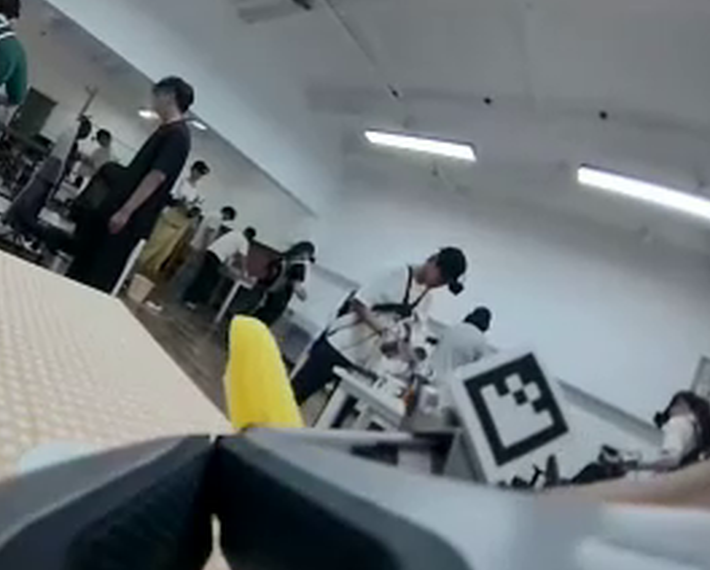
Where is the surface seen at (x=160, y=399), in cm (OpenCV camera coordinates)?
(-26.4, 17.1, 52.6)

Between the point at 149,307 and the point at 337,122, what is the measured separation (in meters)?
3.217

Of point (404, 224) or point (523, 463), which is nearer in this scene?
point (523, 463)

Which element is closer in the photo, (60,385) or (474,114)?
(60,385)

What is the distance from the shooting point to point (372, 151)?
17.663ft

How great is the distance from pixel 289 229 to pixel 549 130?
10.725 ft

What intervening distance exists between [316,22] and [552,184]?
2.858 meters

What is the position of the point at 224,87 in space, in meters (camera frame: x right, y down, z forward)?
(-1.274, -2.102, 3.826)

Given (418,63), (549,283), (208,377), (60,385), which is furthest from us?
(549,283)

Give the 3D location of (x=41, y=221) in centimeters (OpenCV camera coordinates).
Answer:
(-199.9, -38.1, 207.6)

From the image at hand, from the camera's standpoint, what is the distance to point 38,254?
7.913ft

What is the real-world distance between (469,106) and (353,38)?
56.58 inches

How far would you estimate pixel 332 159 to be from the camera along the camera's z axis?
18.186ft

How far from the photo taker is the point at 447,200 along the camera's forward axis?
16.344ft

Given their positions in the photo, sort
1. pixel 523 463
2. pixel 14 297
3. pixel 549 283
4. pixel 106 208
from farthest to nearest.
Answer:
1. pixel 549 283
2. pixel 106 208
3. pixel 14 297
4. pixel 523 463

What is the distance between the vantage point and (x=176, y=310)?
4524 millimetres

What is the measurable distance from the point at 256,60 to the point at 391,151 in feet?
6.867

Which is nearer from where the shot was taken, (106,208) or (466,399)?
(466,399)

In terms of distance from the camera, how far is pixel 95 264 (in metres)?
1.944

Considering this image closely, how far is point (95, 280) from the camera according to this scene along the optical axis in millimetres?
1968

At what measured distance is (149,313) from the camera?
12.009ft

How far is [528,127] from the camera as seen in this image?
12.366ft

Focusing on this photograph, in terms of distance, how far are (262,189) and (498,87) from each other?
3.247 m
